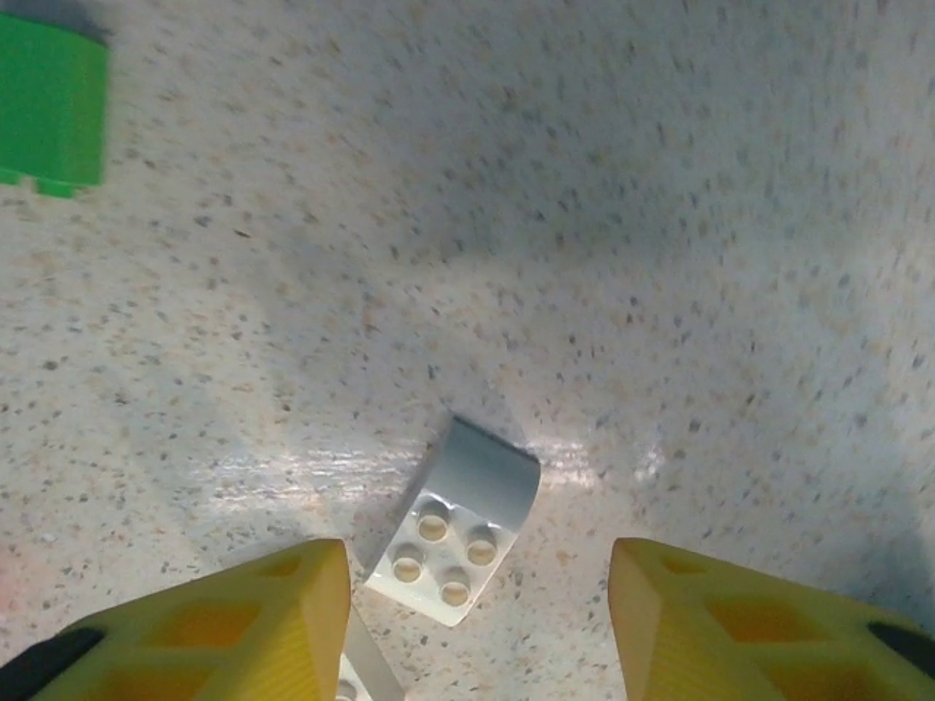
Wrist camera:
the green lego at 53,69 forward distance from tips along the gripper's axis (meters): 0.092
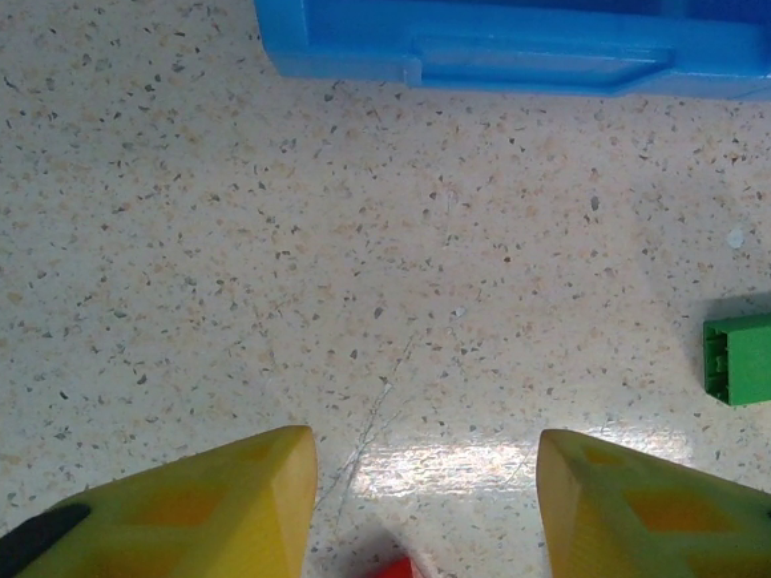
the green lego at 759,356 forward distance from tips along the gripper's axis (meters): 0.100
